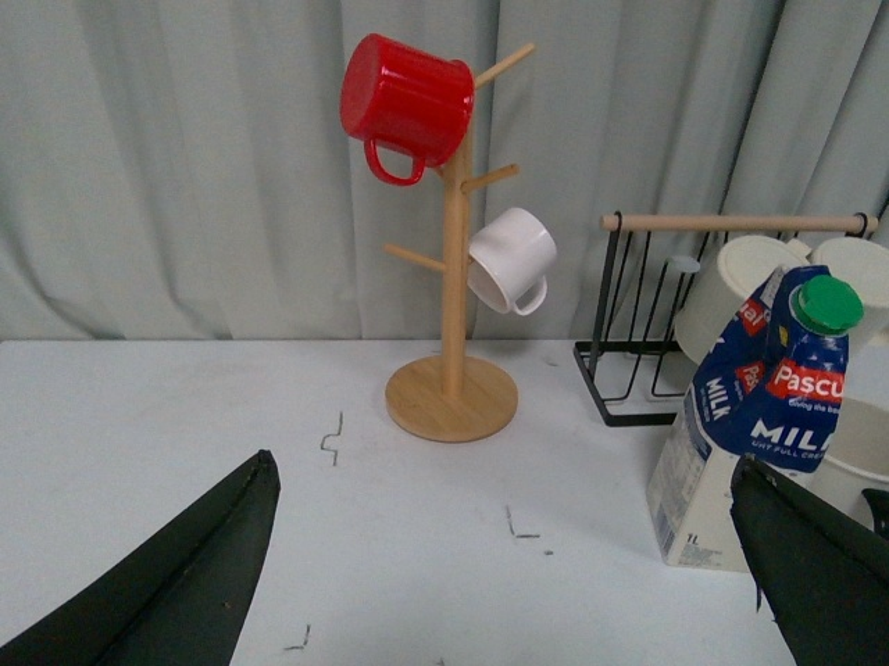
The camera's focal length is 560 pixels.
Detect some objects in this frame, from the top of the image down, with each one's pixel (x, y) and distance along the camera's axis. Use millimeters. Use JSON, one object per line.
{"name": "red mug", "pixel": [395, 95], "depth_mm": 344}
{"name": "white mug", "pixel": [511, 255], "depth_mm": 459}
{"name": "white mug", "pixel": [743, 264], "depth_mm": 429}
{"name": "white mug", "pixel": [863, 264], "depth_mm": 436}
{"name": "black dish rack", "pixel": [649, 336], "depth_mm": 630}
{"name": "milk carton", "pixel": [770, 387], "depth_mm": 287}
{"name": "wooden mug tree", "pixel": [452, 396], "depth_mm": 519}

